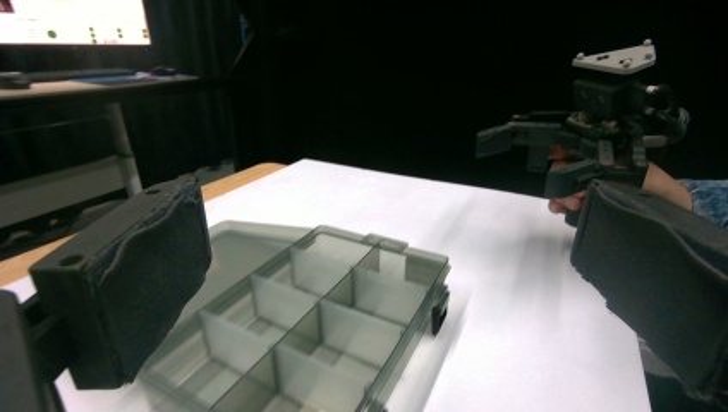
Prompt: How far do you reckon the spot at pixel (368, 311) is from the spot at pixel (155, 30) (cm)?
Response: 241.2 centimeters

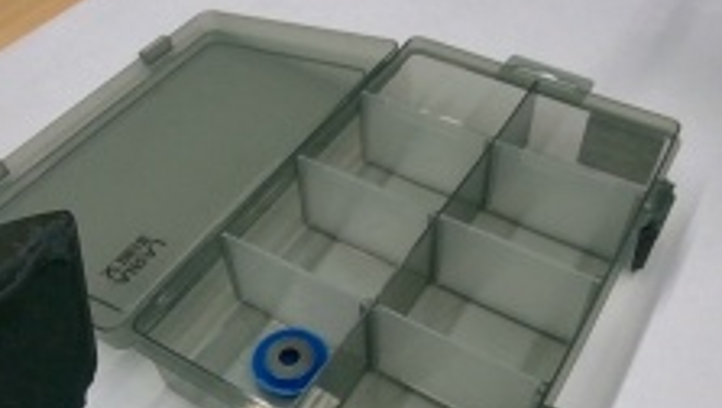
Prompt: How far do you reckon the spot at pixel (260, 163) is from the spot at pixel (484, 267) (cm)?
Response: 12.1 centimeters

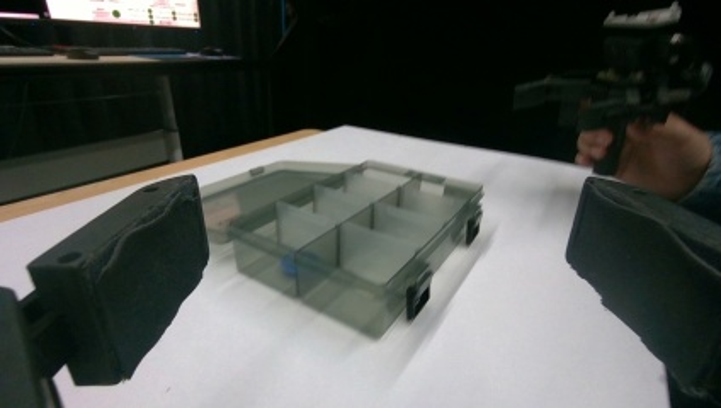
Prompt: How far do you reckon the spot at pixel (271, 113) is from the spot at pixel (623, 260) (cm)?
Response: 168.4 centimeters

